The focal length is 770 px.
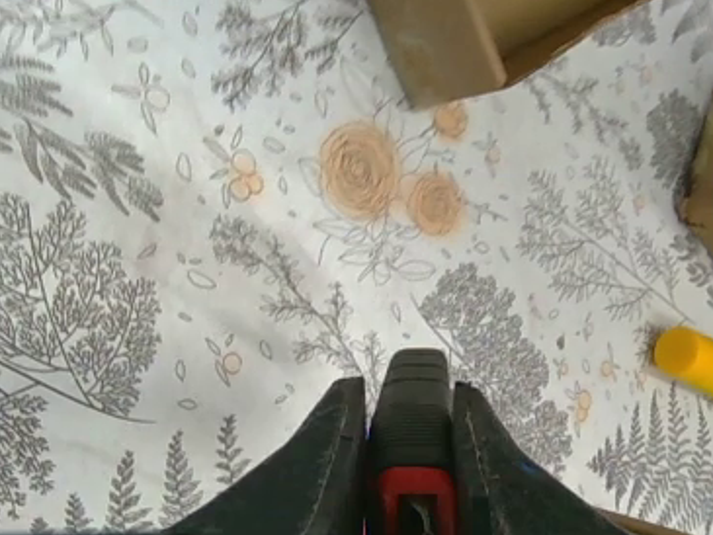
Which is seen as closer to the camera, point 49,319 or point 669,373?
point 49,319

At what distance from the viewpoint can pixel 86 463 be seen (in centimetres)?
24.9

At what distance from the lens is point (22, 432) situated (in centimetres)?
23.8

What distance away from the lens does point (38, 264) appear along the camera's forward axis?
0.795ft

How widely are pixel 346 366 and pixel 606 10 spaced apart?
200 mm

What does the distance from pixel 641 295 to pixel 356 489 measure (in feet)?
1.179

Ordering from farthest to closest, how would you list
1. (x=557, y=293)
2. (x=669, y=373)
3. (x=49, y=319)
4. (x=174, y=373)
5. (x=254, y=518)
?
(x=669, y=373)
(x=557, y=293)
(x=174, y=373)
(x=49, y=319)
(x=254, y=518)

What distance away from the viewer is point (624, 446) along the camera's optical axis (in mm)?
411

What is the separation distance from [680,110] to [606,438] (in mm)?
199

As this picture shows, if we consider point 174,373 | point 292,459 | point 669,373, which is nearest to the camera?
point 292,459

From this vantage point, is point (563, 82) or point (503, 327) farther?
point (563, 82)

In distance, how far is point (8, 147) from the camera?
0.783 ft

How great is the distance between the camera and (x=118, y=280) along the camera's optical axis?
25.6 centimetres

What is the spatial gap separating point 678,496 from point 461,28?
31.8cm

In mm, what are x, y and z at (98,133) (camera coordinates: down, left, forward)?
(-42, 82, 254)

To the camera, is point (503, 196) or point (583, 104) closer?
point (503, 196)

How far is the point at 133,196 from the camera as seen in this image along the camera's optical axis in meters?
0.260

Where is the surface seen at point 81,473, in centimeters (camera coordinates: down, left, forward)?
(6.6, 8.7, 24.8)

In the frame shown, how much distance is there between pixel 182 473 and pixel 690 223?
326 mm

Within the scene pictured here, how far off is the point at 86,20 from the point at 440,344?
0.606 ft

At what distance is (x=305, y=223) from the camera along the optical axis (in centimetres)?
29.7

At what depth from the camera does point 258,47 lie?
11.29 inches

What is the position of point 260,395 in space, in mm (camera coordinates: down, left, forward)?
(47, 35, 284)
